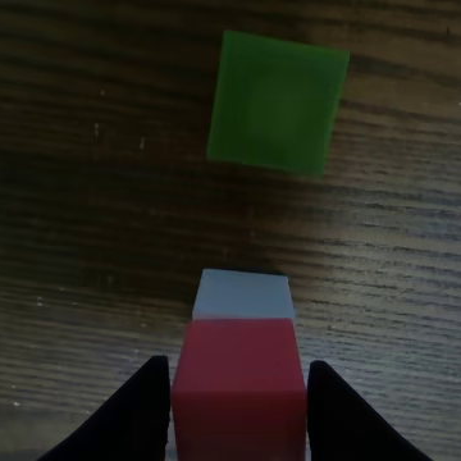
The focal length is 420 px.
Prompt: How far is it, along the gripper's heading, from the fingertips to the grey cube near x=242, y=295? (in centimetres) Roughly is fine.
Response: 2 centimetres

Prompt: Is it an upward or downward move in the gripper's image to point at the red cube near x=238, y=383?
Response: Up

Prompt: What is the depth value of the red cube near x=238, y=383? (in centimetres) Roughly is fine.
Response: 8 centimetres

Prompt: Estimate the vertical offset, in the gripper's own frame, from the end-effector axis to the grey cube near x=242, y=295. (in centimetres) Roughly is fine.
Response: Up 1 centimetre

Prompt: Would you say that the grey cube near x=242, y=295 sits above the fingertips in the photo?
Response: Yes

